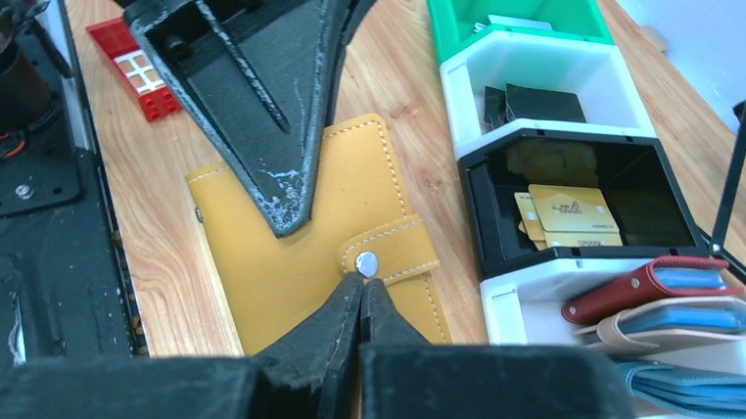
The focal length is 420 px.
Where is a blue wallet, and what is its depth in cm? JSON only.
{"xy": [713, 395], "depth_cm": 26.3}
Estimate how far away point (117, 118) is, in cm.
37.7
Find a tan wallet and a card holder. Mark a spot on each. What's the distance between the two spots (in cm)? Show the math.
Tan wallet: pixel (280, 273), depth ~ 15.2 cm
Card holder: pixel (677, 333), depth ~ 27.0 cm
Gap in the image plane ~ 23.4 cm
Depth gap = 27.0 - 15.2 = 11.8 cm
Total distance = sqrt(gap in the image plane**2 + depth gap**2) = sqrt(23.4**2 + 11.8**2) = 26.2 cm
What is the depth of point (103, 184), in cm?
35.0
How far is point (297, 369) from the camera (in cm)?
6.9
